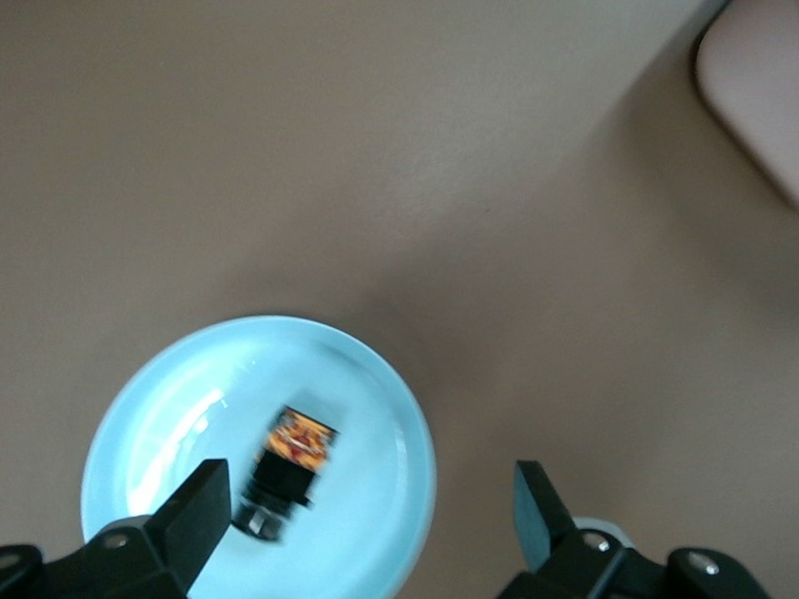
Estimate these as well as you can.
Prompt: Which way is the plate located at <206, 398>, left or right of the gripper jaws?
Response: Left, that's it.

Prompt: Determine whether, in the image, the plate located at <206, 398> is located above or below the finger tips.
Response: The plate located at <206, 398> appears above the finger tips in the image.

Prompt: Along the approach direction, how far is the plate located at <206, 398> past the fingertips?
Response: I'd say 109 millimetres.

